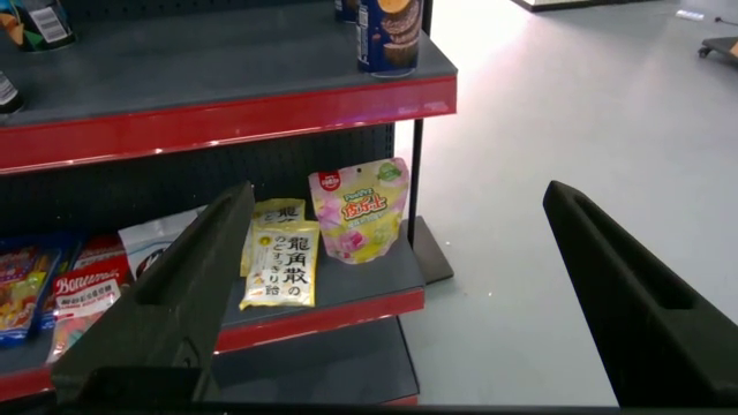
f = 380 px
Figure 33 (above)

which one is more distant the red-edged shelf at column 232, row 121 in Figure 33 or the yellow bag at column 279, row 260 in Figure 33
yellow bag

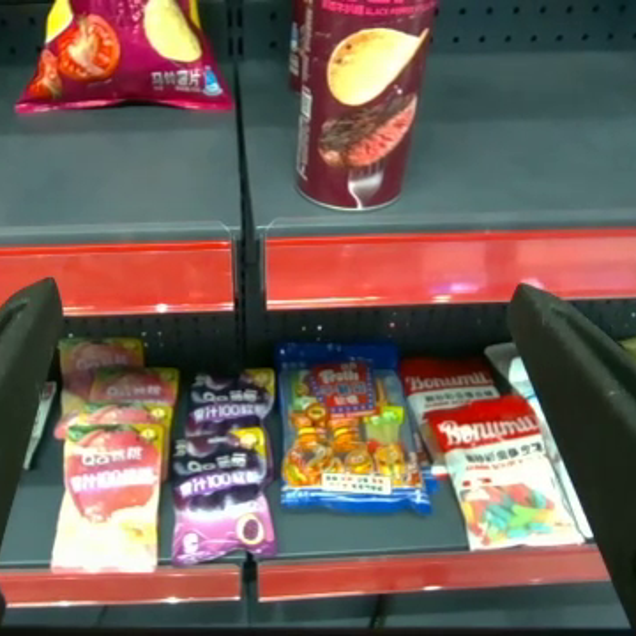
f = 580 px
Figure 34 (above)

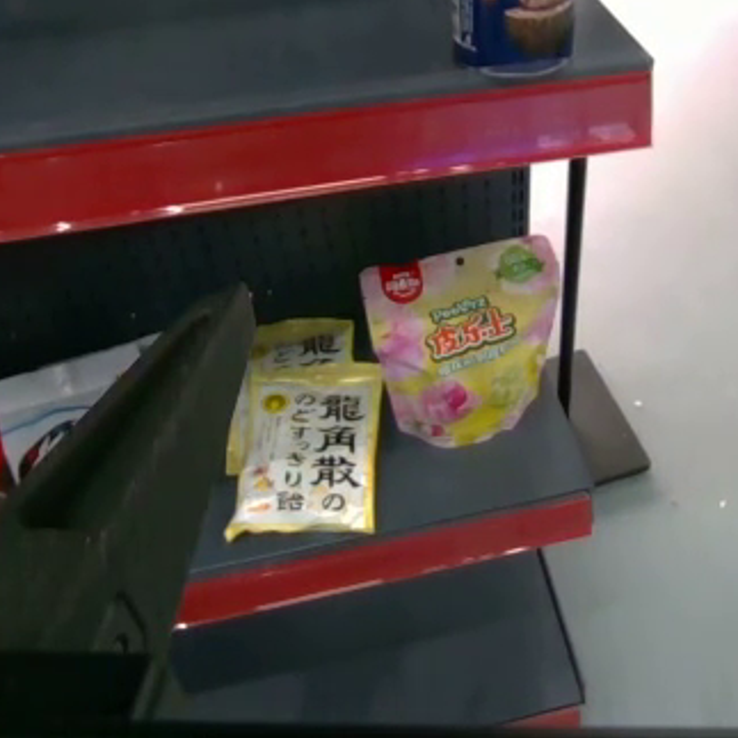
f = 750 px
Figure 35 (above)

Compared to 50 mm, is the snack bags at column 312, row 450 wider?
Yes

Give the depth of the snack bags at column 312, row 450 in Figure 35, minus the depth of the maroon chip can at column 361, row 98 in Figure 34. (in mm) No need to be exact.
415

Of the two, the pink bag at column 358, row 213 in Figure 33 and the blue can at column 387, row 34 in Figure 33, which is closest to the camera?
blue can

